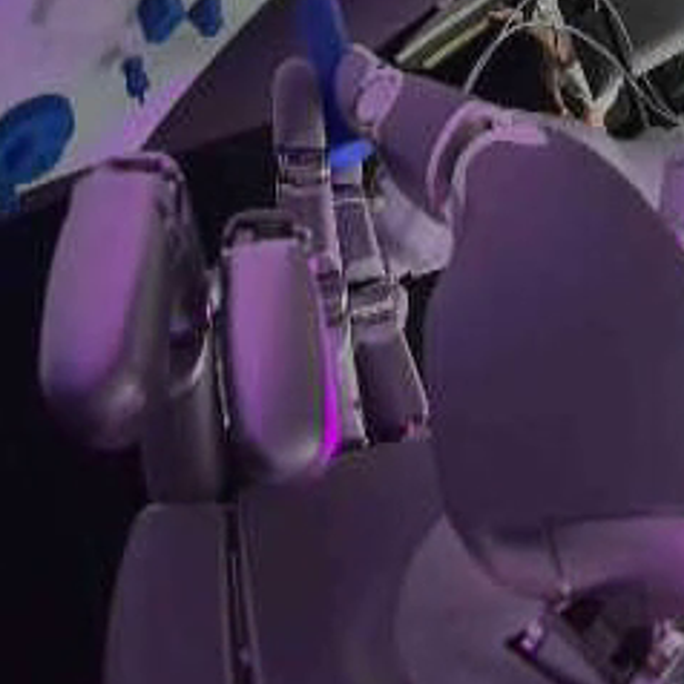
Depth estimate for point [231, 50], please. That's 289 millimetres.
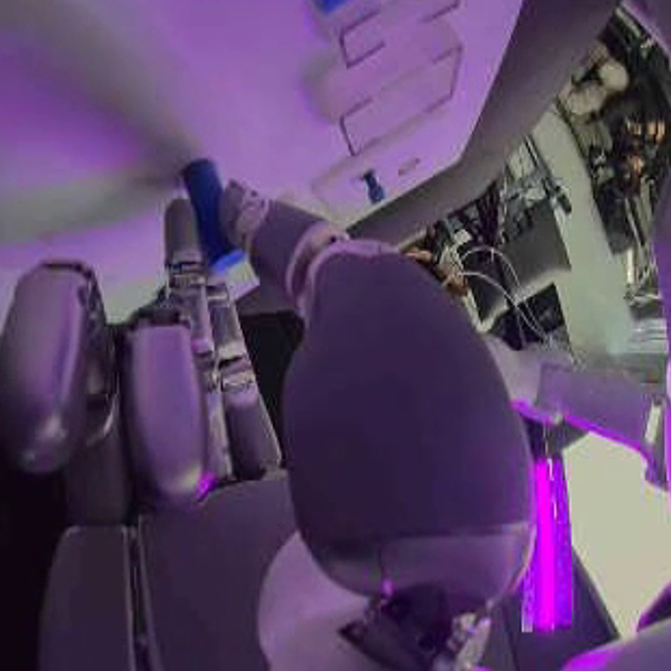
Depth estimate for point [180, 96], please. That's 83 millimetres.
